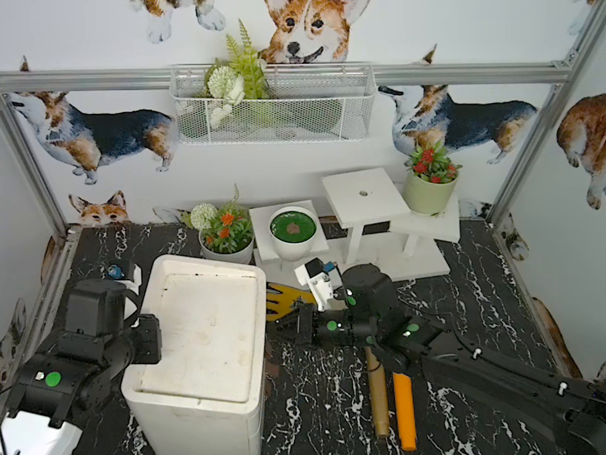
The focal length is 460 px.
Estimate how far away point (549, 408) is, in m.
0.47
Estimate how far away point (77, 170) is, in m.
1.14
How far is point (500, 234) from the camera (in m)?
1.27
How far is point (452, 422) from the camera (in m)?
0.90
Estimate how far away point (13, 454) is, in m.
0.43
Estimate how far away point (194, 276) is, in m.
0.82
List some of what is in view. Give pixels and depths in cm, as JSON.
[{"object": "green pot red flowers", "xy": [431, 177], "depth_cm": 97.2}, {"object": "white pot orange flowers", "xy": [226, 232], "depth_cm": 97.7}]
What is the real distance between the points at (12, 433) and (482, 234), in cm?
116.8
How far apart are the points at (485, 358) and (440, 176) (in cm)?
53.1
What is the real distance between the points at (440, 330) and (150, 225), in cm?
87.6
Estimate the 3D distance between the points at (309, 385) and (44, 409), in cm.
59.6
